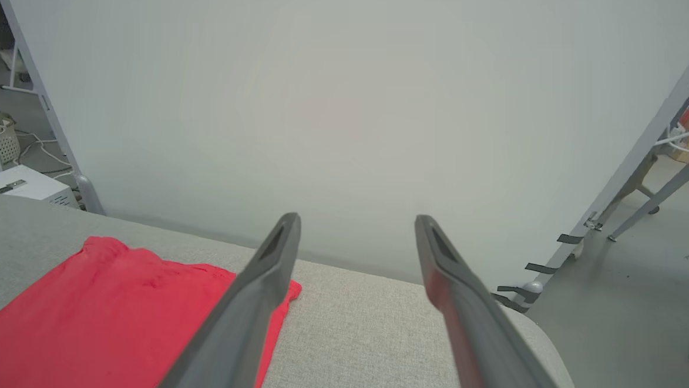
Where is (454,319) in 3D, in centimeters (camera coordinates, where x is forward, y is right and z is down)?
(7.0, 2.7, 3.1)

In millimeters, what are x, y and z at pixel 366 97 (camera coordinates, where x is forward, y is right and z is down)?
(490, 38, -163)

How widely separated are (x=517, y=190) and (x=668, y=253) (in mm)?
1472

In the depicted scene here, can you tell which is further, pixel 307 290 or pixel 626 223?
pixel 626 223

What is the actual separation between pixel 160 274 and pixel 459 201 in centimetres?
51.6

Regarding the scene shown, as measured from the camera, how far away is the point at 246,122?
1.859 feet

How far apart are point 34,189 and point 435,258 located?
1216mm

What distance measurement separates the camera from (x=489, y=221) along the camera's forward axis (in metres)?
0.573

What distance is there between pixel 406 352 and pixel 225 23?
1.849ft

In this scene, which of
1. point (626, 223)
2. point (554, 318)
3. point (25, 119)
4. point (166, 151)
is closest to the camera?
point (166, 151)

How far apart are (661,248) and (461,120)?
1.617 m

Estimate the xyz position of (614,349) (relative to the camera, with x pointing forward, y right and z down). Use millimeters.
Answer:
(868, 864, 497)

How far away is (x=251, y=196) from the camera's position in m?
0.670

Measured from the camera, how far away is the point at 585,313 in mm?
982

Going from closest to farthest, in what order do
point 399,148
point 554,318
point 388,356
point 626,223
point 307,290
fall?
point 388,356
point 307,290
point 399,148
point 554,318
point 626,223

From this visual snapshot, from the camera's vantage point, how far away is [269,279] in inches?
3.15

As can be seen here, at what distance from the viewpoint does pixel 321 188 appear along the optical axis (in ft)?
2.012

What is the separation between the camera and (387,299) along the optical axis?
426 millimetres

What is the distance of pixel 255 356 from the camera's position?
7.0cm

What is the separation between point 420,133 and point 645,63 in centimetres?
32.4

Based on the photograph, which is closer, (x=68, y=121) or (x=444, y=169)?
(x=444, y=169)

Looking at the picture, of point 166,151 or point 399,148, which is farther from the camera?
point 166,151

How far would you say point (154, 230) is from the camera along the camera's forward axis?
494mm
